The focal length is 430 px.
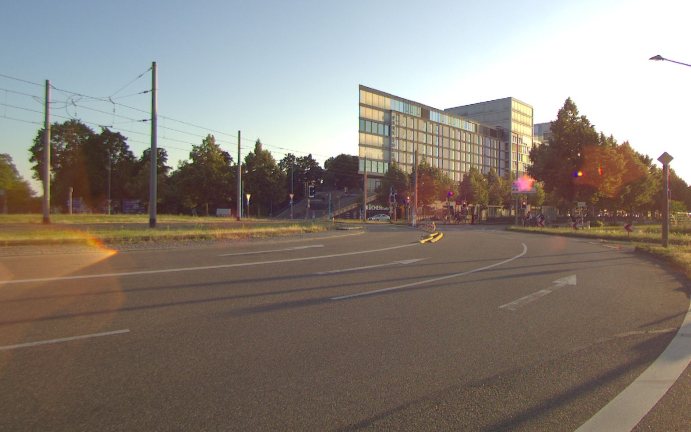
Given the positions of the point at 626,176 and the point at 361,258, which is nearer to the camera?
the point at 361,258

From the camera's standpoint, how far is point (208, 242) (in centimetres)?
1483

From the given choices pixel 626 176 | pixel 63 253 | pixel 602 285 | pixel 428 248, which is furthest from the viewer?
pixel 626 176

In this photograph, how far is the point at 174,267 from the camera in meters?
9.89

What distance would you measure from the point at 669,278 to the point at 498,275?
14.2ft

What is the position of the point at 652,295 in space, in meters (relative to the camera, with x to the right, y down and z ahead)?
(5.68, 1.43, 7.91)

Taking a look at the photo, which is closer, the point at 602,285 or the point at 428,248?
the point at 602,285

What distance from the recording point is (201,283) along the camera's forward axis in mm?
8054

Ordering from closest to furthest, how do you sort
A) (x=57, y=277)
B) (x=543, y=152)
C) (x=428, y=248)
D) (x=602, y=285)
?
1. (x=57, y=277)
2. (x=602, y=285)
3. (x=428, y=248)
4. (x=543, y=152)

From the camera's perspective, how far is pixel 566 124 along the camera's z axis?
5153 cm

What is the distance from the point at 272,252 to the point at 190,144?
205ft

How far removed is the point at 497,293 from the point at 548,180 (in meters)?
47.8

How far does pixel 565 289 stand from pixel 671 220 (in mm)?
37559

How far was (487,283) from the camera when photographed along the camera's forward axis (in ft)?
28.9

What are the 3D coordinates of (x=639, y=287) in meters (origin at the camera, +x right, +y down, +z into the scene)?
(6.17, 1.44, 8.98)

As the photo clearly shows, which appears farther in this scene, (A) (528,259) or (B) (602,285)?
(A) (528,259)

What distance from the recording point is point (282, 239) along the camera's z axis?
1728 cm

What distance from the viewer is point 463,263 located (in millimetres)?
11761

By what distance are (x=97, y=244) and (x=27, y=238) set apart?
2.05 m

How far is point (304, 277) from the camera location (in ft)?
28.9

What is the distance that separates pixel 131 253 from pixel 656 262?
1604 centimetres

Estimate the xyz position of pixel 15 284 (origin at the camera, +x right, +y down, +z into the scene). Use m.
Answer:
(-5.68, 1.12, 7.55)

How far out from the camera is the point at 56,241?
525 inches
